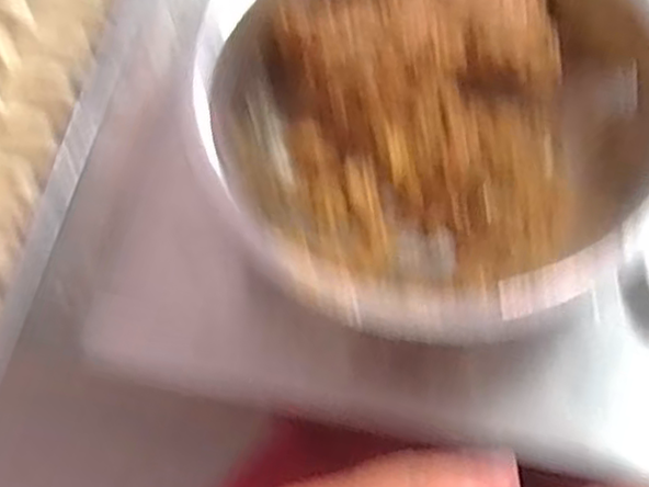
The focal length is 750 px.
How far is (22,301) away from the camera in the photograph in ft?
1.36

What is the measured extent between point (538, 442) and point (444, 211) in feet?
0.48

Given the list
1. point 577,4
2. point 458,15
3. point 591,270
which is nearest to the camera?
point 591,270

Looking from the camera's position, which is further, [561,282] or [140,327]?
[140,327]

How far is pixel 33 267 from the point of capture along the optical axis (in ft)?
1.38

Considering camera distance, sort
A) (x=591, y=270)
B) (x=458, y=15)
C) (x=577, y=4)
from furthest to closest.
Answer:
(x=577, y=4) → (x=458, y=15) → (x=591, y=270)

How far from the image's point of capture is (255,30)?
46.2 centimetres

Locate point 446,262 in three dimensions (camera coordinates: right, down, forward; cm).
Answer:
(7.4, 1.1, 45.0)

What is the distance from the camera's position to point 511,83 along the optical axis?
438 millimetres

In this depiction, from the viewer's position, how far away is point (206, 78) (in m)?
0.43

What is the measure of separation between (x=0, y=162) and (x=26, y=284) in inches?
4.11

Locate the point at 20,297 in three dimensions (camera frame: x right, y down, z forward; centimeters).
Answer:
(-16.1, 2.8, 41.4)

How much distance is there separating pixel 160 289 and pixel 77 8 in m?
0.22

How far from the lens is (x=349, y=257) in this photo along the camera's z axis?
0.44 metres

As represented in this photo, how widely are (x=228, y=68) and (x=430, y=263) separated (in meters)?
0.17

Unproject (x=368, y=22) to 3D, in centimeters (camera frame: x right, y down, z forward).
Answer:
(2.7, -13.3, 44.6)

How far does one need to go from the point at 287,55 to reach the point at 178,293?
16.3cm

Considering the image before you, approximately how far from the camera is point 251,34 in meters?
0.46

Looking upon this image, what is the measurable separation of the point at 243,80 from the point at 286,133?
0.04 metres

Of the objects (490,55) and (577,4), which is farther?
(577,4)

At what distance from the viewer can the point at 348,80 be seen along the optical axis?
1.483ft

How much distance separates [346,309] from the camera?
0.36 m

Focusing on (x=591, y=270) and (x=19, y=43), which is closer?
(x=591, y=270)
